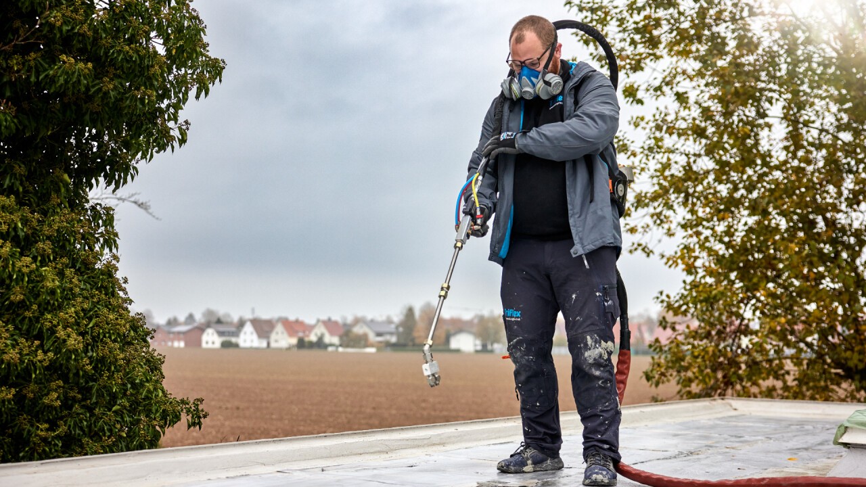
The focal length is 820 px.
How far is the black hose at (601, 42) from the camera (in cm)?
347.1
